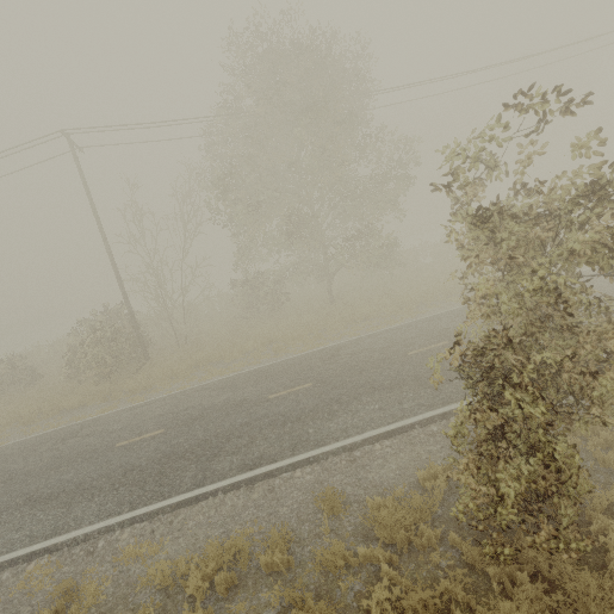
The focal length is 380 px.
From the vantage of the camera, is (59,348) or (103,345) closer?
(103,345)

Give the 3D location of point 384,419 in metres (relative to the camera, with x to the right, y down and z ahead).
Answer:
(1.99, 2.91, 9.76)

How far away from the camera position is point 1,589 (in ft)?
23.7

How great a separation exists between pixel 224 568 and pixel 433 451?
16.0 feet

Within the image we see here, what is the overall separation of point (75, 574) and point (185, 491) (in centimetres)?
248

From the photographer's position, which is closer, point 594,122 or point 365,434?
point 365,434

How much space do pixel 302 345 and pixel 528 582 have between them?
1339cm

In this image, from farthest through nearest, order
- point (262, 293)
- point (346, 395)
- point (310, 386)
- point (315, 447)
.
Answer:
point (262, 293)
point (310, 386)
point (346, 395)
point (315, 447)

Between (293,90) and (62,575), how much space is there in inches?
734

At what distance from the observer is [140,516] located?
828cm

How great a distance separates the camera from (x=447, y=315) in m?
16.4

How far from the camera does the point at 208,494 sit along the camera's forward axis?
8527 millimetres

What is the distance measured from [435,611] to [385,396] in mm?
5929

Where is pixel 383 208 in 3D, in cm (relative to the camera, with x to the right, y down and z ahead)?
(392, -506, 2014)

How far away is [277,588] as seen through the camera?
562 cm

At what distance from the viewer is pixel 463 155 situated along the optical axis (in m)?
5.41

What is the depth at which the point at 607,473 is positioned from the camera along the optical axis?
22.2ft

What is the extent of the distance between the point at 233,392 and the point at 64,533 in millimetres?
6351

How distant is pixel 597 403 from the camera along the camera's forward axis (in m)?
4.80

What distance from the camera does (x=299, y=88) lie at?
1809 cm

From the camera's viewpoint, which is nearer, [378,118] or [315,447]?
[315,447]

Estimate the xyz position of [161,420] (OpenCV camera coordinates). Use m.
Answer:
(-4.97, 3.89, 12.69)

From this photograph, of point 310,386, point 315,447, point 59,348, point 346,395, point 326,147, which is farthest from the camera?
point 59,348
